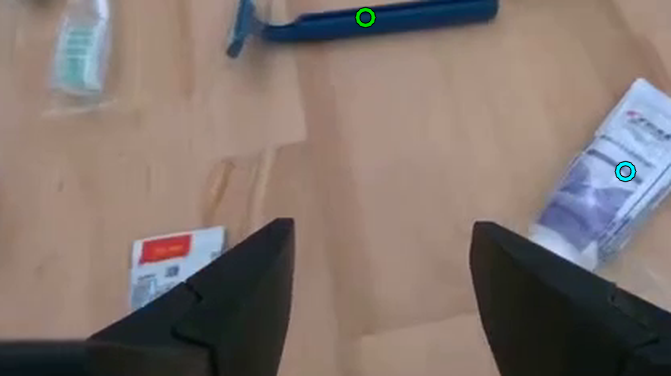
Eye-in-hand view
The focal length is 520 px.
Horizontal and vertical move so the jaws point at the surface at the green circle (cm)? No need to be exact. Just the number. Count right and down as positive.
(+0, -3)
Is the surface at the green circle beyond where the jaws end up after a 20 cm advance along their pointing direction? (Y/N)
N
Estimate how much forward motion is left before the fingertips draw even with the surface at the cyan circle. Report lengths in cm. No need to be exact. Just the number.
6
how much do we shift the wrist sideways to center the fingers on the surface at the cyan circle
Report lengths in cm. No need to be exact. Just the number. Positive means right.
+8
